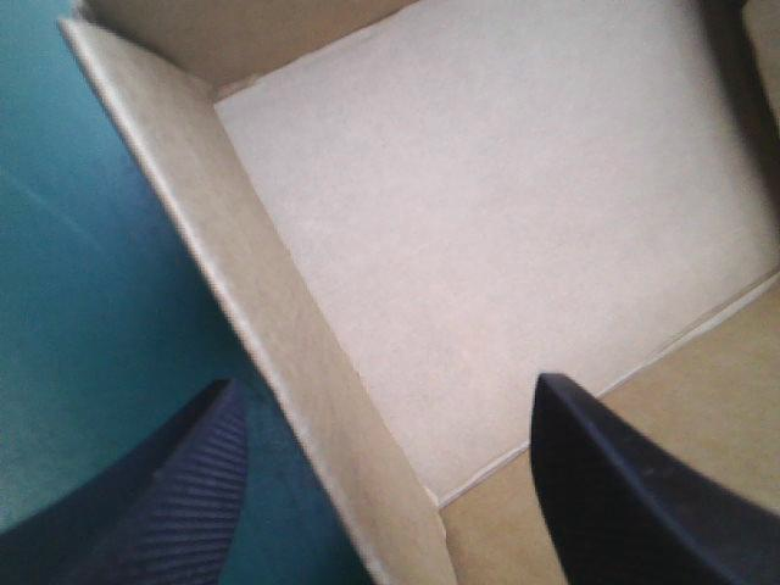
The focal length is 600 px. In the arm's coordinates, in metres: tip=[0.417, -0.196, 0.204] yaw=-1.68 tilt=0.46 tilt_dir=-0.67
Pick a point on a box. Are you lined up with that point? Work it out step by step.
Box: at (434, 201)
Going straight down, the gripper lands at: (313, 352)
Offset right in the picture ≈ 0.049 m
Offset up in the picture ≈ 0.058 m
Picture right, in the arm's axes = (cos(yaw), sin(yaw)) = (cos(-1.68), sin(-1.68)) = (-0.109, -0.994)
Picture up, in the arm's axes = (-sin(yaw), cos(yaw)) = (0.994, -0.109)
Move = offset right · picture right + offset up · picture up = 0.049 · (-0.109, -0.994) + 0.058 · (0.994, -0.109) = (0.052, -0.055) m
New position = tip + move = (0.417, -0.196) + (0.052, -0.055) = (0.469, -0.251) m
Distance to move = √(0.052² + (-0.055)²) = 0.076 m
Lined up (within 0.02 m)? 0.076 ≥ 0.02, so no
